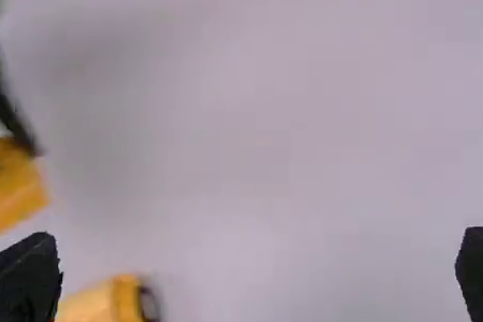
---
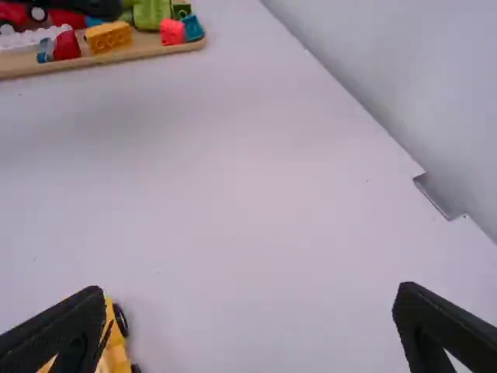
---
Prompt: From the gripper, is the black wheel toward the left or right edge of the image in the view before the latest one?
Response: Left.

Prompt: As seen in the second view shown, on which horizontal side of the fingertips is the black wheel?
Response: Left.

